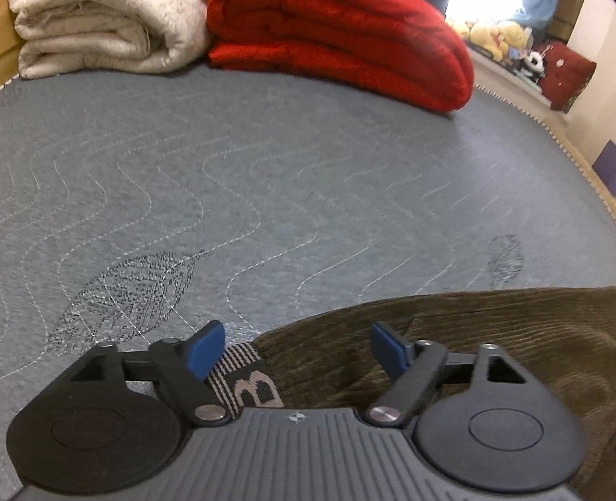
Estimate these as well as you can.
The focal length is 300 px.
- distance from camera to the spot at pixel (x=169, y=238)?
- 242 millimeters
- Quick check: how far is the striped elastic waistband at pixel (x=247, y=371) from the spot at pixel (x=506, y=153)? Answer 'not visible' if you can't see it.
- 766 millimeters
